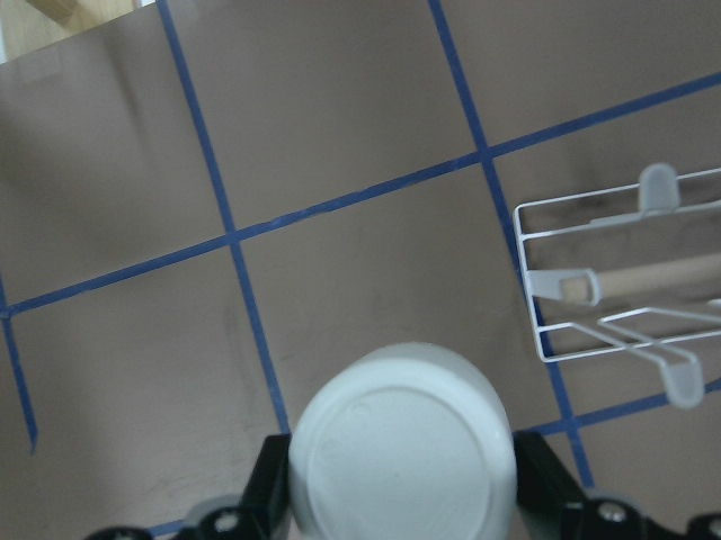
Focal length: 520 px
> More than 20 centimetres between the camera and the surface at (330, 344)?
Yes
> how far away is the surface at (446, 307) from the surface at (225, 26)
33.0 centimetres
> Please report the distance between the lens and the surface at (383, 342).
46.3 centimetres
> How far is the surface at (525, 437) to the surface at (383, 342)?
31.6 centimetres
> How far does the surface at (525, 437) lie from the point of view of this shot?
14.8 centimetres
